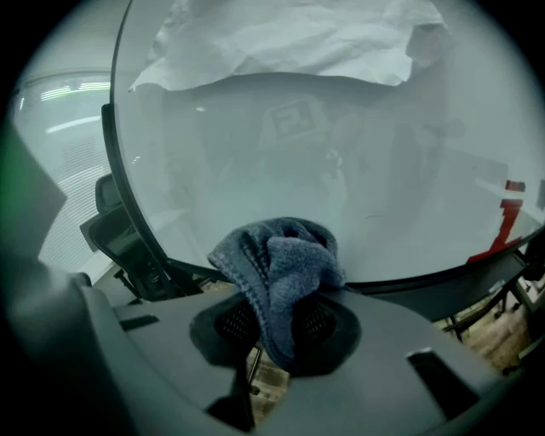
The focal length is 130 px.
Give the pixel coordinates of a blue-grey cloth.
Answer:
[281, 264]

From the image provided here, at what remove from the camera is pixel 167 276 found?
2.055 ft
